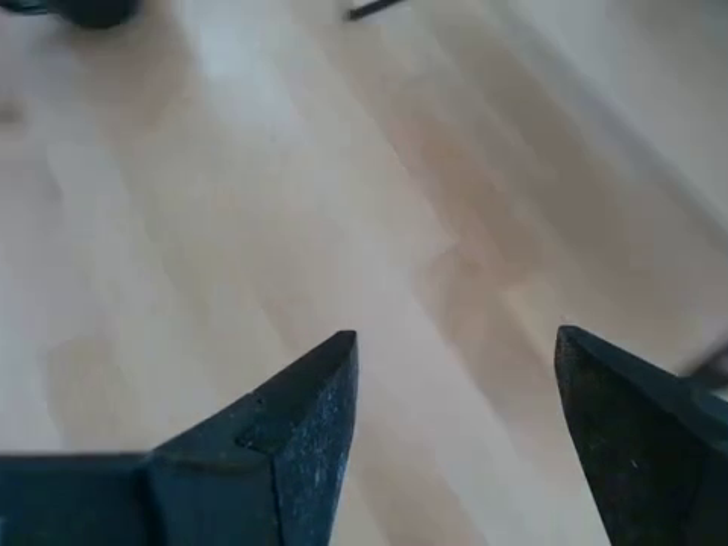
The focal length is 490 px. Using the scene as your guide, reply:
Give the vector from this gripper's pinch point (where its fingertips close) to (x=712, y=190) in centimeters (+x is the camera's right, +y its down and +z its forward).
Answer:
(12.2, -5.2, 8.1)

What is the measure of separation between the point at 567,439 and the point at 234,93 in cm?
36.8

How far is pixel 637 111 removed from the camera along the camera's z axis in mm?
207

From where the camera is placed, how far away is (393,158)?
15.19 inches

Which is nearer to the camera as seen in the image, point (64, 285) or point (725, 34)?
point (725, 34)

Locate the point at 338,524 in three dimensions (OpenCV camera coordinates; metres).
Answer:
(-0.014, 0.145, 0.286)

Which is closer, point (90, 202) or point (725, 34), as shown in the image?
point (725, 34)

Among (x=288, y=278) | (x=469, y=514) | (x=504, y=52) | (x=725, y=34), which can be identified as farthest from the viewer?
(x=504, y=52)

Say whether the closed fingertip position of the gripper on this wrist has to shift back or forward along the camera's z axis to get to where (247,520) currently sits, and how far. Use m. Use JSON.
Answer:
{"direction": "back", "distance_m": 0.056}

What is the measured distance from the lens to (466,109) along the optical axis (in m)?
0.40

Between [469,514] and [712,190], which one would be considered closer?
[712,190]

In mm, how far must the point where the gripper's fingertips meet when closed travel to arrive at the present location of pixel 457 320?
225

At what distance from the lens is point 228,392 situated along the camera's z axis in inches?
12.67

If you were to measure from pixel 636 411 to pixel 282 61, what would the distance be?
1.412 ft

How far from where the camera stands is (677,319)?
0.32 metres

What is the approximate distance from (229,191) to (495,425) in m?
0.25

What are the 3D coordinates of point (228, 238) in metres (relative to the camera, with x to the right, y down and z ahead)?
(-0.097, -0.025, 0.367)

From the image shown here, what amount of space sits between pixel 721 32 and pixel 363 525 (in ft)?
1.05

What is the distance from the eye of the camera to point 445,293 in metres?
0.34

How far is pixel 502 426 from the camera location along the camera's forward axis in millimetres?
299

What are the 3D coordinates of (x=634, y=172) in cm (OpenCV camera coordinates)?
(21.1, -7.9, 36.5)

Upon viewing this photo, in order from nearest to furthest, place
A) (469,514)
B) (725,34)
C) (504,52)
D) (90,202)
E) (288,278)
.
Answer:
(725,34), (469,514), (288,278), (90,202), (504,52)

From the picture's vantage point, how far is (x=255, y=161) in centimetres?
39.3

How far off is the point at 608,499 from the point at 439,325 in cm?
24.7

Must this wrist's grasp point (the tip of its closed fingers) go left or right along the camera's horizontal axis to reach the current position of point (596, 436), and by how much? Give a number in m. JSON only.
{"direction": "right", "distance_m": 0.021}

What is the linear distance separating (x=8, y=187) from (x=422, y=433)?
1.185 feet

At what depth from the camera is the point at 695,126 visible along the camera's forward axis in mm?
201
